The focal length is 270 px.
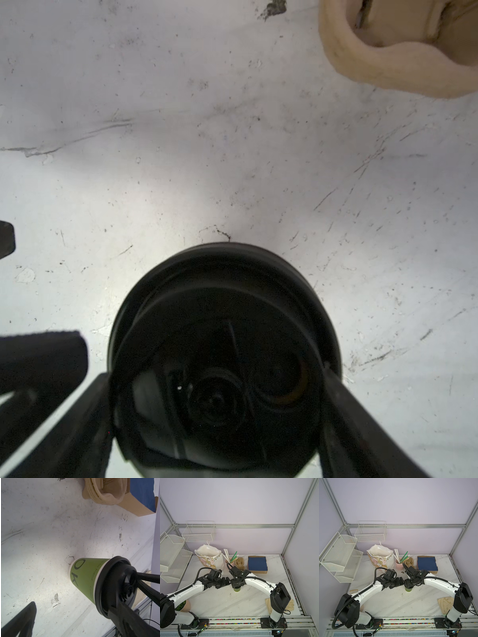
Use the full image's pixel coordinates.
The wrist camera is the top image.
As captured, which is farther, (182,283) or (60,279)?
(60,279)

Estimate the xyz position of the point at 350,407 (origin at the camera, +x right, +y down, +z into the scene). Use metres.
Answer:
(0.030, 0.043, 0.079)

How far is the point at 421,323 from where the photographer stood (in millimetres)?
211

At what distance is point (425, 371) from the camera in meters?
0.21

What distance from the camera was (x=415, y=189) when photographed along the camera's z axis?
0.20m

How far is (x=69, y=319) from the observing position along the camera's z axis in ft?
0.70

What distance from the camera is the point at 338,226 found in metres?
0.20

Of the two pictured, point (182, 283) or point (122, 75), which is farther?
point (122, 75)

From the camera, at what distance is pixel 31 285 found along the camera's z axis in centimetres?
21.2

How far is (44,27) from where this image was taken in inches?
7.58

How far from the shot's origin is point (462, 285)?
20.8cm

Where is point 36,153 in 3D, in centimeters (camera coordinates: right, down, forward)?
(-16.6, -6.5, 20.2)

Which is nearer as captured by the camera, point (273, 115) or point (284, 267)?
point (284, 267)

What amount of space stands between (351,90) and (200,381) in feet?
0.66

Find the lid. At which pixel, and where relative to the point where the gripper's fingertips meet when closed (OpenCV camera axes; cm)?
(222, 351), offset (0.5, -1.4, -0.8)

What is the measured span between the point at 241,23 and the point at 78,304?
0.794ft

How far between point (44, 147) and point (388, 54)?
0.789 feet

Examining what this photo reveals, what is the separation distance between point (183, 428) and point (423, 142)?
0.22 metres
